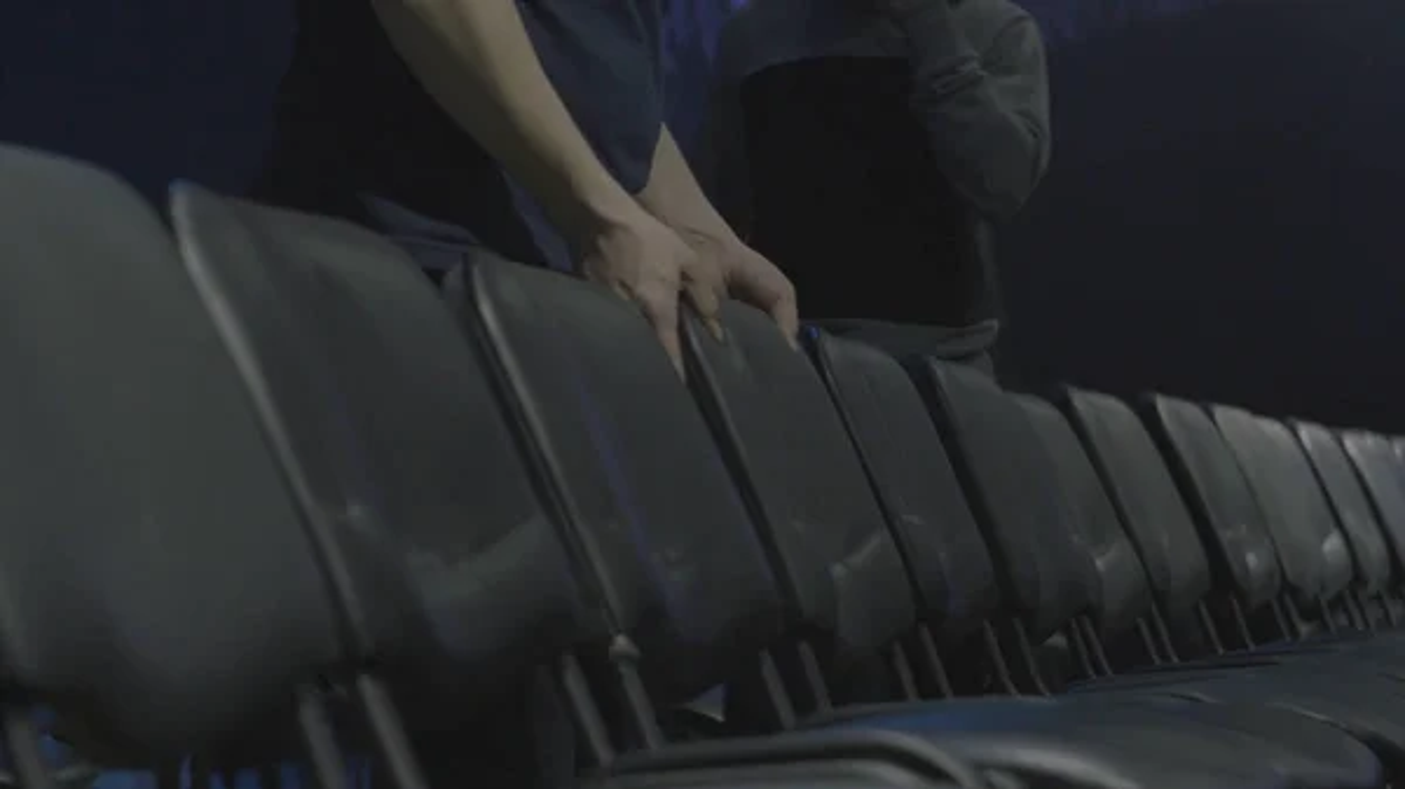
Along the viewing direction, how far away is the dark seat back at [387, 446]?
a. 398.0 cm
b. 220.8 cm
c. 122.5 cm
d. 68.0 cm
b
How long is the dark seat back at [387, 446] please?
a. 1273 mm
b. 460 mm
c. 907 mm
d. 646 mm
b
